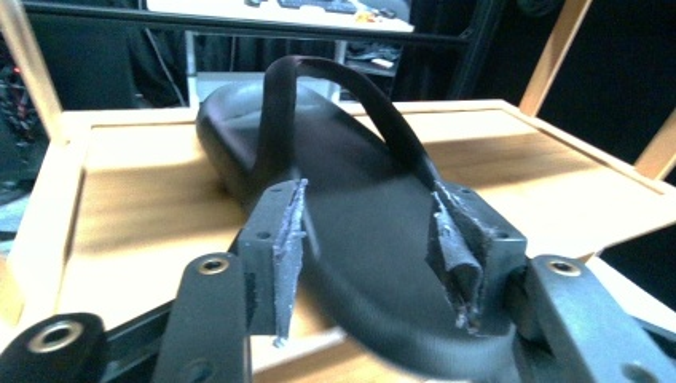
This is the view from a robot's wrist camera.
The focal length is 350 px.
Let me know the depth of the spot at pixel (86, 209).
7.1in
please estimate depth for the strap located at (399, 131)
8.6in
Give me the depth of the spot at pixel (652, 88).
33.0in
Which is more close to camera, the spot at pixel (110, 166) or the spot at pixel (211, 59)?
the spot at pixel (110, 166)
